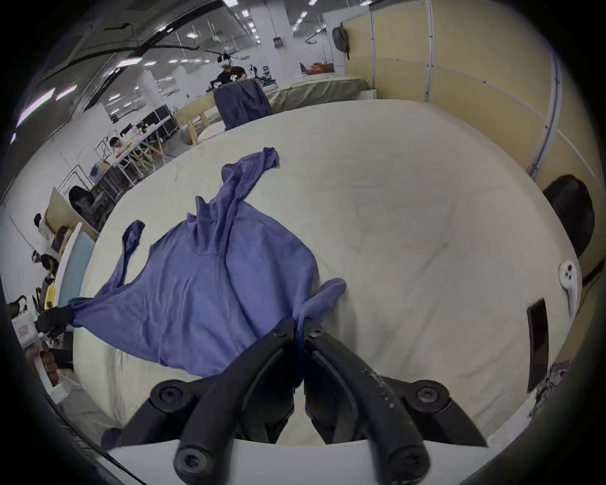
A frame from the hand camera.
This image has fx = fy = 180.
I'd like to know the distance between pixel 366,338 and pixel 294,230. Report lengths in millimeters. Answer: 191 mm
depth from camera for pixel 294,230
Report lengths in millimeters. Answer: 287 mm
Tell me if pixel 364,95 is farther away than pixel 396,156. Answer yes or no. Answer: Yes
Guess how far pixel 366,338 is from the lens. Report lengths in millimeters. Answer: 180 mm
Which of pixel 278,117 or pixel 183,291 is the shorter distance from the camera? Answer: Pixel 183,291
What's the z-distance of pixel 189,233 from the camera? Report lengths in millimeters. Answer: 320 mm
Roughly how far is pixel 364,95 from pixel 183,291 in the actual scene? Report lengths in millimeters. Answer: 2106 mm
